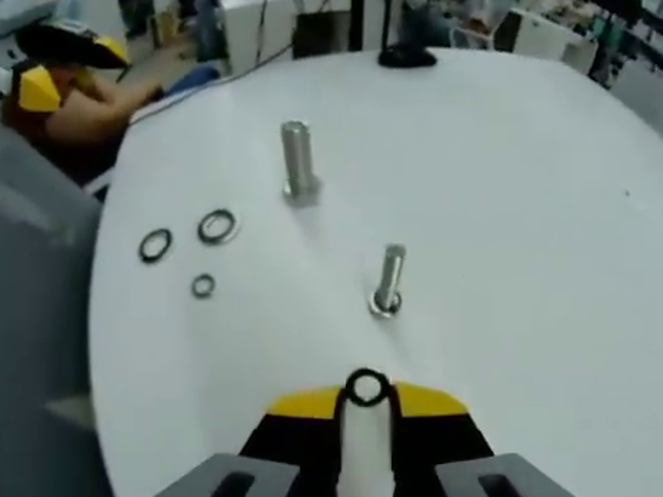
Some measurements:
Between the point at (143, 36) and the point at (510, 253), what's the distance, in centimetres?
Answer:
569.3 cm.
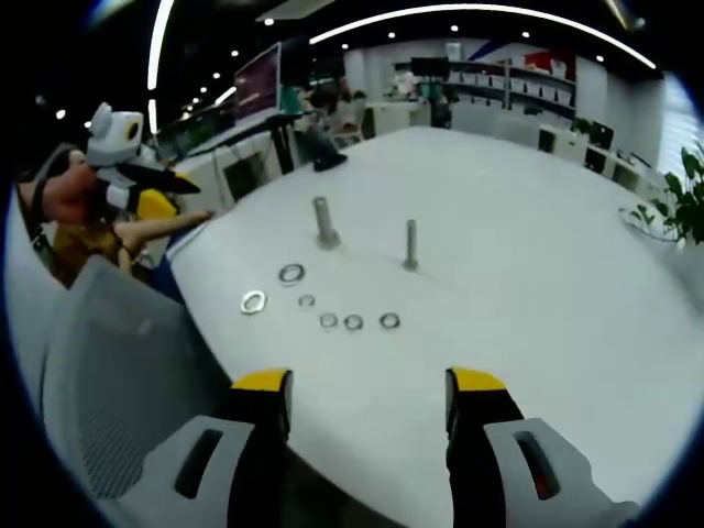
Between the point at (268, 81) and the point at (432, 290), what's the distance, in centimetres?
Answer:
73.1 cm.
